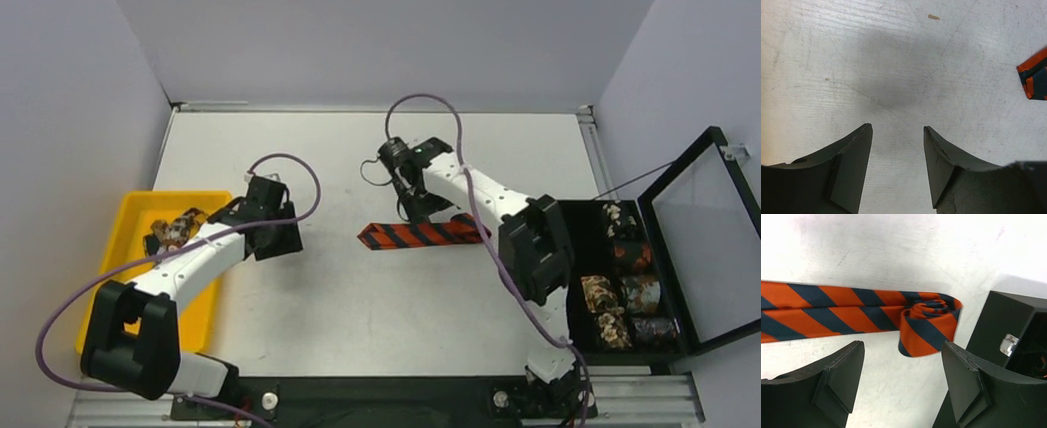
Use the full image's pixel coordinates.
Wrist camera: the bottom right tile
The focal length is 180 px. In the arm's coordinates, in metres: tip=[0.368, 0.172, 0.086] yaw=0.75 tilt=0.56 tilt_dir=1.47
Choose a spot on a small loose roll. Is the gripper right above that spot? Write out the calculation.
Small loose roll: pixel (928, 327)
Where the gripper would land: (873, 308)
Error right in the image ≈ 0.044 m
Error up in the image ≈ -0.010 m
Image right, in the arm's axes = (cos(yaw), sin(yaw)) = (cos(0.75), sin(0.75)) = (0.732, 0.682)
Image up, in the arm's axes = (-sin(yaw), cos(yaw)) = (-0.682, 0.732)
Move = error right × image right + error up × image up = 0.044 × (0.732, 0.682) + (-0.010) × (-0.682, 0.732) = (0.039, 0.023) m
New position = tip + move = (0.368, 0.172) + (0.039, 0.023) = (0.407, 0.195) m
Length of the move = √(0.039² + 0.023²) = 0.045 m
Lined up (within 0.02 m)? 0.045 ≥ 0.02, so no
